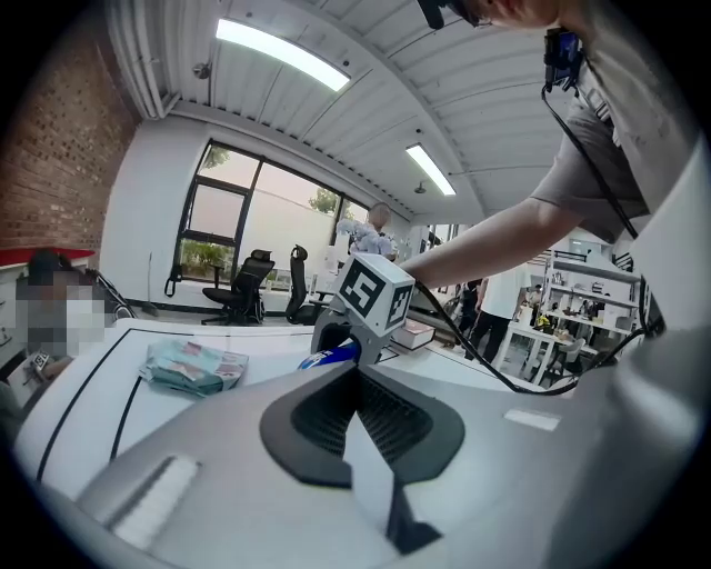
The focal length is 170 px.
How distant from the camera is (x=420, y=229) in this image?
5.017 metres

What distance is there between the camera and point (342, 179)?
3034mm

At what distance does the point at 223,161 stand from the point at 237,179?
38.5 cm

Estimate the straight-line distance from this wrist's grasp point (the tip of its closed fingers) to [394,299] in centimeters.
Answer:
8.0

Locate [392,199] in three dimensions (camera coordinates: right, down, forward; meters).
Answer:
(0.956, -1.965, 3.815)

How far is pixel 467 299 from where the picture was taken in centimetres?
217.0

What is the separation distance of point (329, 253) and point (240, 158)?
7.352 feet

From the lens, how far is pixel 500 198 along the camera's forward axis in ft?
7.885

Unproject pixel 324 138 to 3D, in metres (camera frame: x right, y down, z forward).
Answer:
(-0.448, -2.206, 2.133)

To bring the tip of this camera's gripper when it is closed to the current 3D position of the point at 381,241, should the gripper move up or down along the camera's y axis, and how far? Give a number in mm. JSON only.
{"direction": "up", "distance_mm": 143}

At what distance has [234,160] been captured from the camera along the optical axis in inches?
79.70

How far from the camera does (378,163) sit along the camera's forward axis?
2.592m

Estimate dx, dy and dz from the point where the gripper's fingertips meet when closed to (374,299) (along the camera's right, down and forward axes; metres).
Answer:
(0.014, -0.032, 0.065)

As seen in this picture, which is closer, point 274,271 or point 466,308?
point 466,308

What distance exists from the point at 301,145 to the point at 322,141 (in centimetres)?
37.5

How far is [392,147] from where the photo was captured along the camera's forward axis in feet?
6.857

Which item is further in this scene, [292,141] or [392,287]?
[292,141]

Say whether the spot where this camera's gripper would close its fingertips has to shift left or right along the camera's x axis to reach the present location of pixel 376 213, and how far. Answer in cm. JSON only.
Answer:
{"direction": "right", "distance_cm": 19.3}

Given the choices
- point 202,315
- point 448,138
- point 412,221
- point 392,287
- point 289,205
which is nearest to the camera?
point 392,287

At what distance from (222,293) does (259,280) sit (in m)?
0.480

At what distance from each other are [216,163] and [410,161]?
3125 millimetres

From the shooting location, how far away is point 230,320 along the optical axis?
179.2cm

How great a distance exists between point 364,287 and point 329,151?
3.220 m

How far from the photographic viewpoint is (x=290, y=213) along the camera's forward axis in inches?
111.58

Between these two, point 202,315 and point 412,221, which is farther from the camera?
point 412,221

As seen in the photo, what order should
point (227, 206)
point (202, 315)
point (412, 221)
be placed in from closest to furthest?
point (202, 315), point (227, 206), point (412, 221)

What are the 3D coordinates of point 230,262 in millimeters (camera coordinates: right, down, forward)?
(-1991, -270, 2344)
